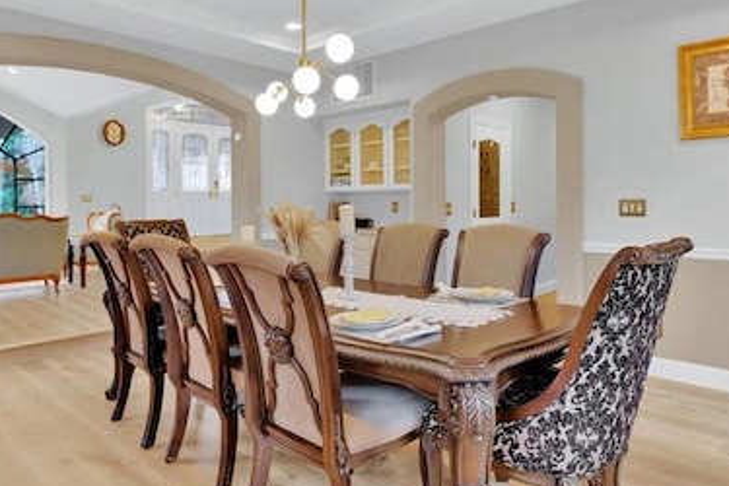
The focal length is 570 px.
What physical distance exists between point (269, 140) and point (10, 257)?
3.43 metres

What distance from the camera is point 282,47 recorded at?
188 inches

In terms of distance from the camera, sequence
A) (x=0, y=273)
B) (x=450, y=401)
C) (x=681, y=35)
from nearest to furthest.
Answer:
(x=450, y=401) → (x=681, y=35) → (x=0, y=273)

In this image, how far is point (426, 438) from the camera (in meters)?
1.88

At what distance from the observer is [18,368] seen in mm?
3872

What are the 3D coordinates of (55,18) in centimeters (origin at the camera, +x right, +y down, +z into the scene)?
(-220, -160, 389)

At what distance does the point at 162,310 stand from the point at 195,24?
101 inches

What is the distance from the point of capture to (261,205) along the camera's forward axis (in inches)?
214

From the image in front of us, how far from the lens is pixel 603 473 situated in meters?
1.88

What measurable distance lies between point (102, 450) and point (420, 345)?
179 cm

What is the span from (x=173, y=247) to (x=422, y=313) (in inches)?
37.0

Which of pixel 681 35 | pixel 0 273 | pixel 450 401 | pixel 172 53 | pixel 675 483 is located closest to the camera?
pixel 450 401

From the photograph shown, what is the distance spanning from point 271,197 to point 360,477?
3.58 meters

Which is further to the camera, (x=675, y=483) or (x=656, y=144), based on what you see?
(x=656, y=144)

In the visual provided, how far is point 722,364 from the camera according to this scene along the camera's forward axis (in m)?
3.40

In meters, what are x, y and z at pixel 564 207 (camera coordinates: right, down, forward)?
(1.40, -0.26, 3.98)

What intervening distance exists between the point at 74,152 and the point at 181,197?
5.66 ft

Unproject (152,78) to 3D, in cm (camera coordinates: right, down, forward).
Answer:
(-173, -134, 450)

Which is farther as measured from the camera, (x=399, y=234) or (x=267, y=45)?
(x=267, y=45)

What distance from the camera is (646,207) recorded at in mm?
3612

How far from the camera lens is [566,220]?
3965 mm

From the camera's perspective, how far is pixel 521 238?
2.69 metres

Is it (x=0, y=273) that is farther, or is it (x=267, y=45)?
(x=0, y=273)
